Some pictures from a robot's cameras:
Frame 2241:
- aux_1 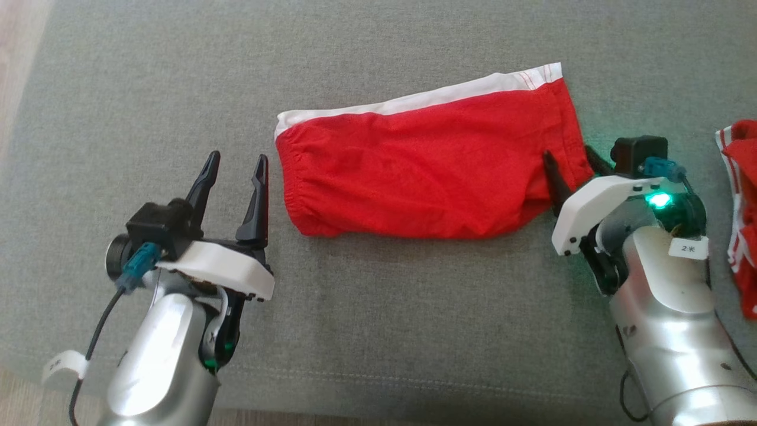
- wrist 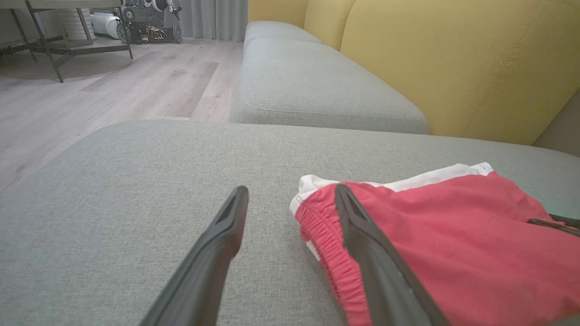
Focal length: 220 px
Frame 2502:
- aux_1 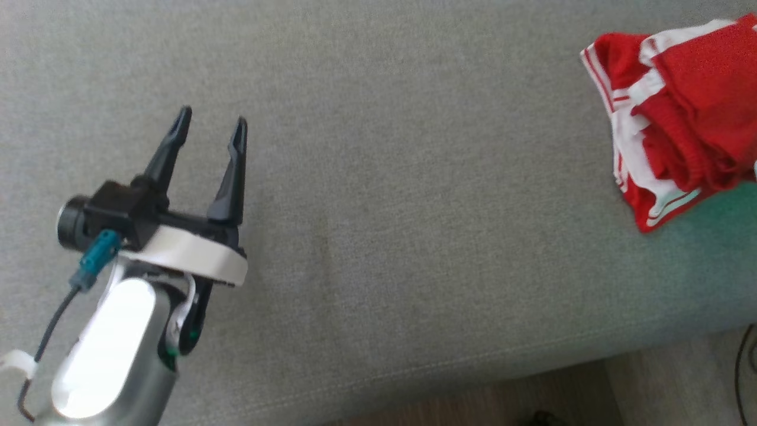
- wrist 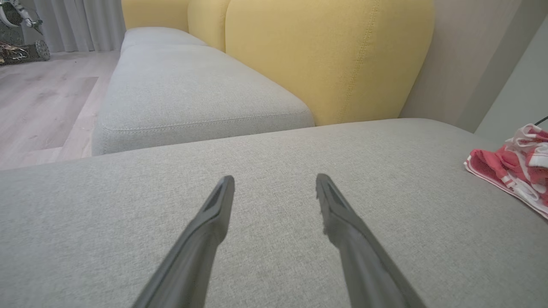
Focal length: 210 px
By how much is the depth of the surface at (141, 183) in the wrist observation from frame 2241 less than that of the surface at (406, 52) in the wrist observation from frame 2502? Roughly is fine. 0.32 m
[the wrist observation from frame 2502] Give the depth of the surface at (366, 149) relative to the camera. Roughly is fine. 0.34 m
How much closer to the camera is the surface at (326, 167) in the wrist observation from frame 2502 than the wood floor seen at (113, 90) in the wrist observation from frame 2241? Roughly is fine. 1.06 m
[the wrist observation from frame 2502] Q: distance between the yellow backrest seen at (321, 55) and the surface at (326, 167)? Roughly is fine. 0.47 m
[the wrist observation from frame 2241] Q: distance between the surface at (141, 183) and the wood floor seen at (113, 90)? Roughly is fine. 1.53 m
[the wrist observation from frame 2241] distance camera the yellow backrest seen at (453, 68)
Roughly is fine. 0.60 m
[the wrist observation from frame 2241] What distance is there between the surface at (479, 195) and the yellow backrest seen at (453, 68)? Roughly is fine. 0.55 m
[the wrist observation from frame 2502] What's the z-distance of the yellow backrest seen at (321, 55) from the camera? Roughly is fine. 0.62 m
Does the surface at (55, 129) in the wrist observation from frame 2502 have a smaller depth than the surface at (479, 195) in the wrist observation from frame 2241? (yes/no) no
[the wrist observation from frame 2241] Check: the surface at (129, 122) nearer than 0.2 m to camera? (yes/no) no
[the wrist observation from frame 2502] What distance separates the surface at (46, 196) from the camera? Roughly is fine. 0.20 m
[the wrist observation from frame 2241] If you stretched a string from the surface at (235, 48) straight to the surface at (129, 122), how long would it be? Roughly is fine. 2.88 m
